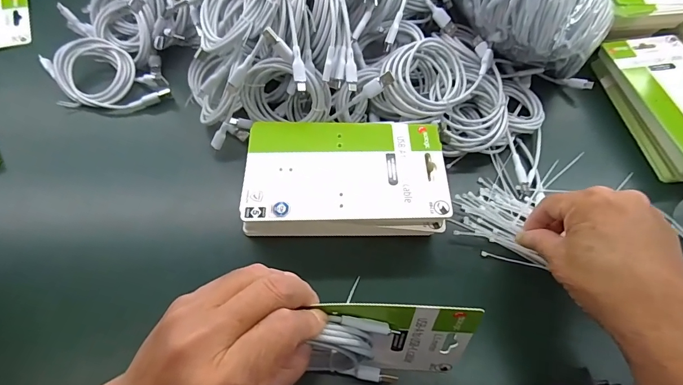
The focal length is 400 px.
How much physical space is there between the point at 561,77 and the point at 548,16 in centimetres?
13.0

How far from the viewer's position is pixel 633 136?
447mm

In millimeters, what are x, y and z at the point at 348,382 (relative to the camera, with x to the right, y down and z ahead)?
(6, 147, 312)

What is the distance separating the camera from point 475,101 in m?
0.437

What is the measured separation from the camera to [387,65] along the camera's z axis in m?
0.391

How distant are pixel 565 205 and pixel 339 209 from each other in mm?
177

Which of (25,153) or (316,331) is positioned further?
(25,153)

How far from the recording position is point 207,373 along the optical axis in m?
0.187

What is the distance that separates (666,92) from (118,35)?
25.07 inches

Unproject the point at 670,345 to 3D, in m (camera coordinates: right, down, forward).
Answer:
(0.190, 0.088, 0.228)

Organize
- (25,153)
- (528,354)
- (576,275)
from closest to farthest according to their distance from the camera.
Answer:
(576,275)
(528,354)
(25,153)

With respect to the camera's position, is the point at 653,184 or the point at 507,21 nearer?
the point at 507,21

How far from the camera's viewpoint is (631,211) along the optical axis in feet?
0.863

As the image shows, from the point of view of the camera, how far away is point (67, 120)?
1.409ft

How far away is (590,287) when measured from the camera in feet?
0.860

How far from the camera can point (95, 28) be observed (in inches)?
18.07

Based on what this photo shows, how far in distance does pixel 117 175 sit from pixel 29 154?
9.3cm

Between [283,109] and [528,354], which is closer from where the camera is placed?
[528,354]

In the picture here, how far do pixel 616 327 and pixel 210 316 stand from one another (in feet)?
0.803

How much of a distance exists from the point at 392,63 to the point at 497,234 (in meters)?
0.197

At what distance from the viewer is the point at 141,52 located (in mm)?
453

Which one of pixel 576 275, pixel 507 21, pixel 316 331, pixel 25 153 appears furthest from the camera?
pixel 25 153

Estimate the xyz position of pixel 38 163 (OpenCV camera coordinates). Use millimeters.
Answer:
(-324, -32, 427)
